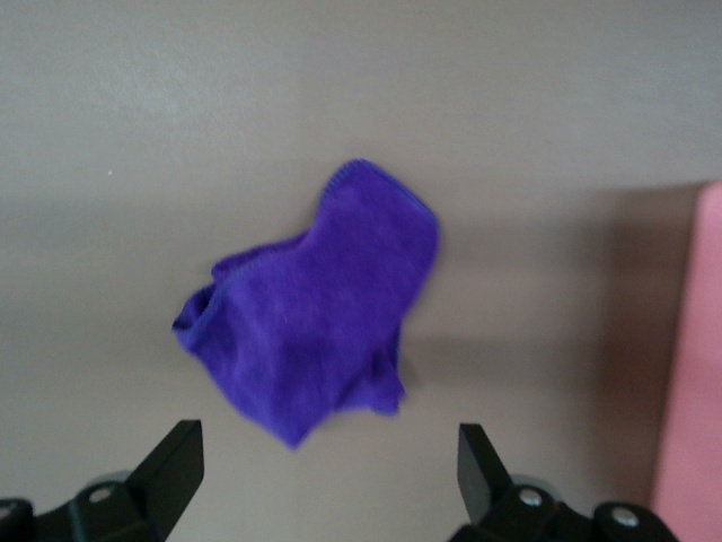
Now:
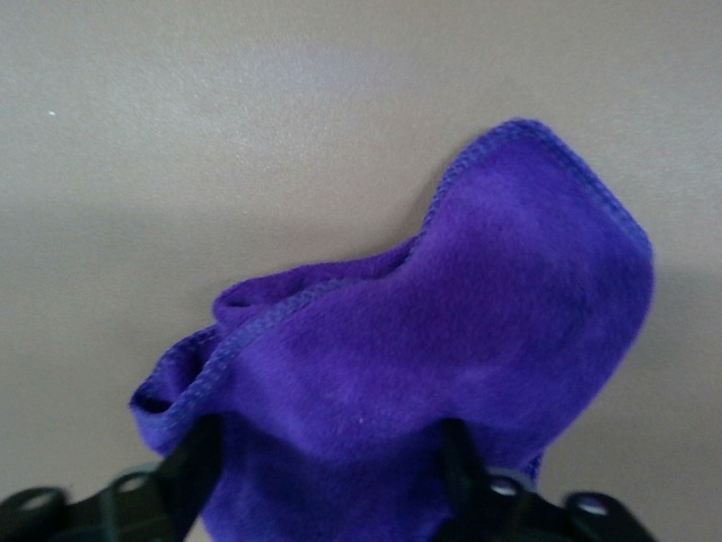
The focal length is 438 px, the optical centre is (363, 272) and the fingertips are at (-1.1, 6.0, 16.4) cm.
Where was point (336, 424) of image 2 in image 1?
[275, 324]
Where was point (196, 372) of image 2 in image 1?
[205, 306]
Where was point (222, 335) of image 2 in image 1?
[217, 286]
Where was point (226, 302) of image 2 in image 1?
[217, 267]
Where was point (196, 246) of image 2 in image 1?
[198, 238]
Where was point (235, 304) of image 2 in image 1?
[222, 268]
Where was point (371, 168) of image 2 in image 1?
[282, 189]
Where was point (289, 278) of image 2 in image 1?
[247, 253]
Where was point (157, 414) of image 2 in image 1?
[187, 330]
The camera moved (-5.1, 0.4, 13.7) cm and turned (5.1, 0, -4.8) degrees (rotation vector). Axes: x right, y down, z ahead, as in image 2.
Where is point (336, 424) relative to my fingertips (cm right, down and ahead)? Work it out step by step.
In image 1: (275, 324)
Lens distortion: small
Without the rotation = (275, 324) rotated by (-5.1, 0, 4.8) degrees = (268, 356)
Disparity in x = 268 − 336 = -68 px
Pixels from centre = 268 − 363 = -95 px
Depth = (focal length × move right − pixels from centre × move ahead) / disparity = (438 × (-5.1) − (-95) × 13.7) / (-68) = (-2233.8 − (-1301.5)) / (-68) = -932.3 / (-68) = 13.7 cm
Right of the camera = (x − centre x) × depth / focal length = (336 − 363) × 13.7 / 438 = -0.8 cm
Down from the camera = (y − centre y) × depth / focal length = (424 − 272) × 13.7 / 438 = 4.8 cm
From the fingertips = (right, down, depth) − fingertips = (-0.8, 4.8, 13.7) − (-1.1, 6.0, 16.4) = (0.3, -1.2, -2.7) cm
Between the fingers? maybe
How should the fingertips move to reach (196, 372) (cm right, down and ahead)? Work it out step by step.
In image 1: (205, 306)
Lens distortion: small
Without the rotation = (205, 306) rotated by (-5.1, 0, 4.8) degrees = (200, 332)
Disparity in y = 332 − 372 = -40 px
Pixels from centre = 332 − 272 = 60 px
Depth = (focal length × move down − pixels from centre × move ahead) / disparity = (438 × 0.4 − 60 × 13.7) / (-40) = (175.2 − 822) / (-40) = -646.8 / (-40) = 16.2 cm
Right of the camera = (x − centre x) × depth / focal length = (196 − 363) × 16.2 / 438 = -6.2 cm
Down from the camera = (y − centre y) × depth / focal length = (372 − 272) × 16.2 / 438 = 3.7 cm
From the fingertips = (right, down, depth) − fingertips = (-6.2, 3.7, 16.2) − (-1.1, 6.0, 16.4) = (-5.1, -2.3, -0.2) cm
Between the fingers? no
